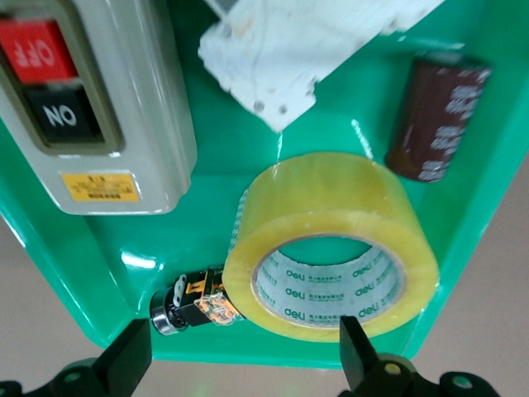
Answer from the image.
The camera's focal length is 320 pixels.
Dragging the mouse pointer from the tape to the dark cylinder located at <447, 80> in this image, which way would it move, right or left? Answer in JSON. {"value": "right"}
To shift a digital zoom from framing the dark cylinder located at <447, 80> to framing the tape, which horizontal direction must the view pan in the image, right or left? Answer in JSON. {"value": "left"}
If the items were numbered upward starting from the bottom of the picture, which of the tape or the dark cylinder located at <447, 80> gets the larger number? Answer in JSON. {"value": "the dark cylinder"}
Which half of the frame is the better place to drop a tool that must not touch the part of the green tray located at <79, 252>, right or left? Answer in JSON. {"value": "right"}
